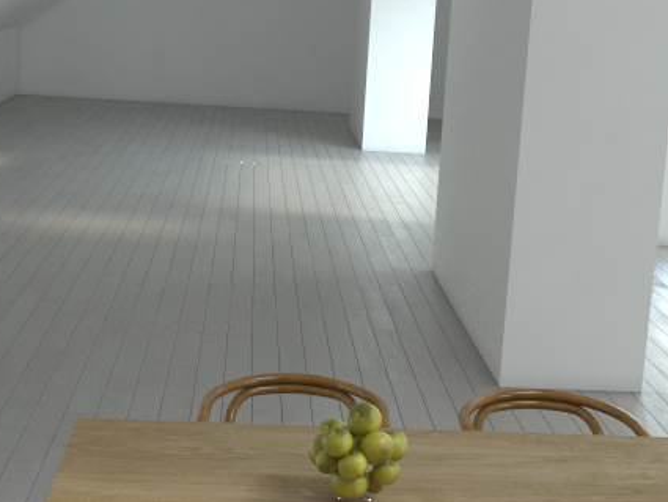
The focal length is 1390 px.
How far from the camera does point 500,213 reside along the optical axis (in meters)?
6.85

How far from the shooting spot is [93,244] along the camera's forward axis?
31.0 feet

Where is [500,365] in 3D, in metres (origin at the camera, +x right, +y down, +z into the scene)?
(0.80, 0.55, 6.66)

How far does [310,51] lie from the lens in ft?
63.1

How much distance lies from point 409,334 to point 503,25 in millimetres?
1741

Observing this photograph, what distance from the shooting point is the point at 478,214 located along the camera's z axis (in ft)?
24.6

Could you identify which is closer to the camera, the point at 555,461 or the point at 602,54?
the point at 555,461

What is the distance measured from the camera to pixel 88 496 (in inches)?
114

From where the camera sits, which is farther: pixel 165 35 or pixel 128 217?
pixel 165 35

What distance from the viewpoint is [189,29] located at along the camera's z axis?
19086mm

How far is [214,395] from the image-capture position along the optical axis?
12.9ft

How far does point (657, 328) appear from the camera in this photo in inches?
316

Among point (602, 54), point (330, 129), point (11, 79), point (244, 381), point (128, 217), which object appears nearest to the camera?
point (244, 381)

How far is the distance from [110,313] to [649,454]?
15.5 ft

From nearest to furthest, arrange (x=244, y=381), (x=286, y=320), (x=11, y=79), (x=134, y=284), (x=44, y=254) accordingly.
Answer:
(x=244, y=381)
(x=286, y=320)
(x=134, y=284)
(x=44, y=254)
(x=11, y=79)

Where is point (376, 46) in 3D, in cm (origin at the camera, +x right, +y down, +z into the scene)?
(47, -223, 1521)

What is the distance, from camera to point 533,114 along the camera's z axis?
21.1 feet

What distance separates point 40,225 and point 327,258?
2.12 meters

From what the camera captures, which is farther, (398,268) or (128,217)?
(128,217)

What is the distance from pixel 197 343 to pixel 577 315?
194 cm

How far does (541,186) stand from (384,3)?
29.4 ft

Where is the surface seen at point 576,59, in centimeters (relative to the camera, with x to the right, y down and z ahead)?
(112, -88, 638)

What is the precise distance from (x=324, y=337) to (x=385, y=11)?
27.4ft
